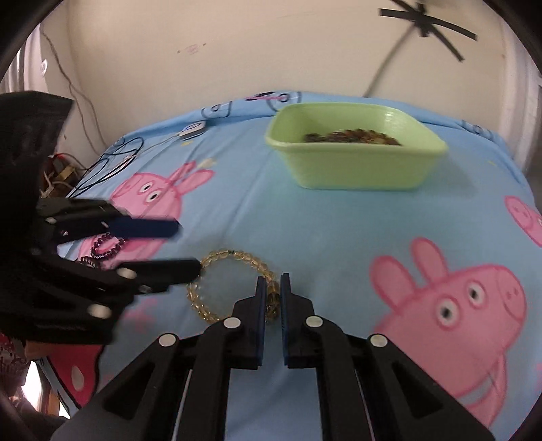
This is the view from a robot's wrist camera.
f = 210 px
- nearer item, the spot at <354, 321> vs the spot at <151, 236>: The spot at <354, 321>.
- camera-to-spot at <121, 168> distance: 37.7 centimetres.
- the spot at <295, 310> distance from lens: 8.9 centimetres.
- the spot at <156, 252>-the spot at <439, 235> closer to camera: The spot at <439, 235>.
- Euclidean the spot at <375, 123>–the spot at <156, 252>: 31.6 centimetres.
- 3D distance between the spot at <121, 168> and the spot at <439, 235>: 57.1 centimetres.
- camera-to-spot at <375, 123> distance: 24.1 centimetres.
